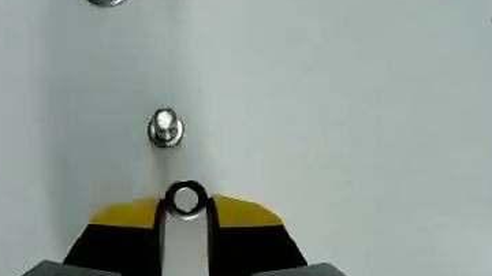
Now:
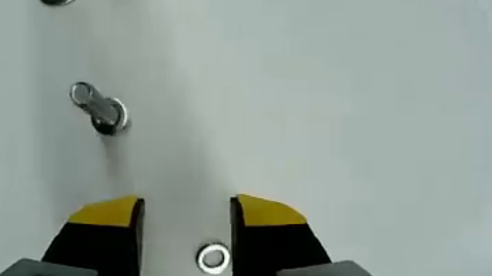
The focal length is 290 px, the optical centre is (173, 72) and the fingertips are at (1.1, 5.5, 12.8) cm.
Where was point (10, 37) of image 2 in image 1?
[50, 34]
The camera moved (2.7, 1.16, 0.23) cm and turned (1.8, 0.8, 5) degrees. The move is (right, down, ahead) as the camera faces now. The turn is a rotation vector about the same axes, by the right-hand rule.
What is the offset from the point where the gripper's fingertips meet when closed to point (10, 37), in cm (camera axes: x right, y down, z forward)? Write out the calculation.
In image 1: (50, 34)
Lens distortion: too large to triangulate
Depth by eye: about 17.6 cm
Right of the camera: about -11.3 cm
Down from the camera: about -2.4 cm
From the fingertips = (right, down, depth) - fingertips = (-11.3, -2.4, 17.6) - (1.1, 5.5, 12.8) = (-12.4, -7.9, 4.8) cm
Between the fingers? no
